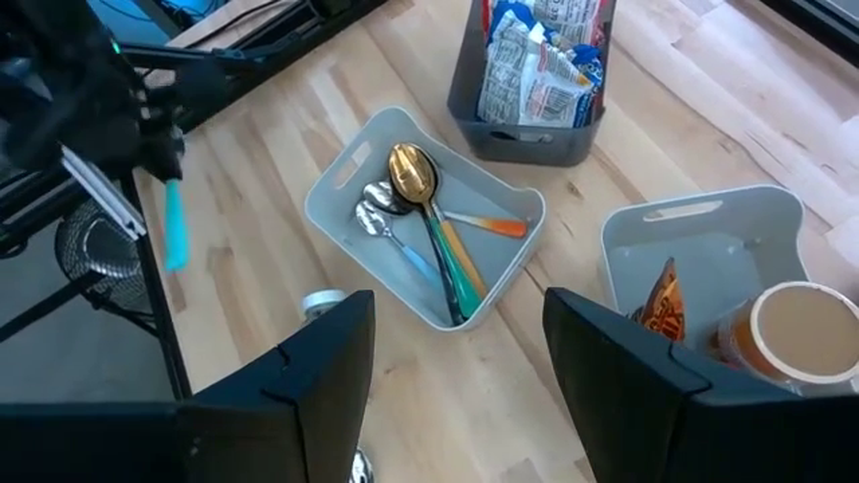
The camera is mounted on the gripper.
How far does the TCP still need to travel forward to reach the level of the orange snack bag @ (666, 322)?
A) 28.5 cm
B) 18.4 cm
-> B
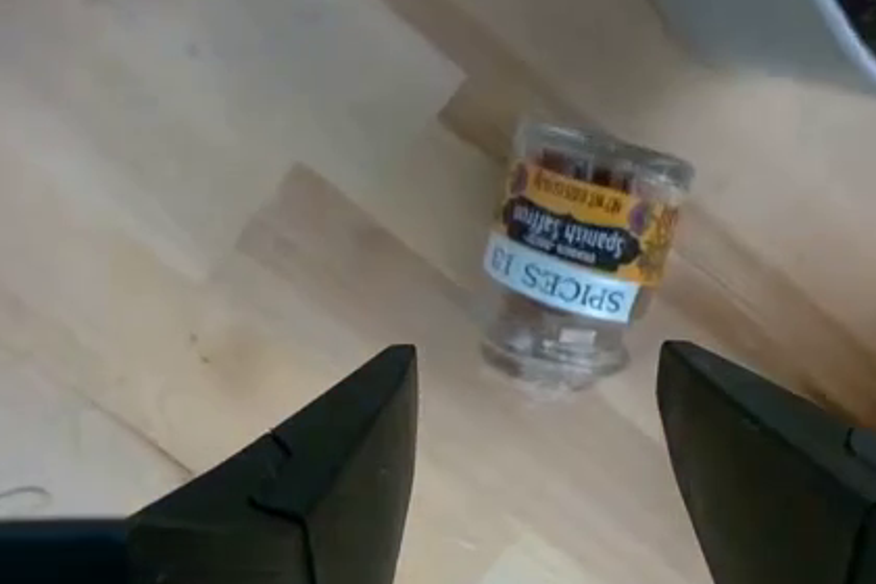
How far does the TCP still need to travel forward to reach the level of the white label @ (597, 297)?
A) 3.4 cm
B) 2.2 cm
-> A
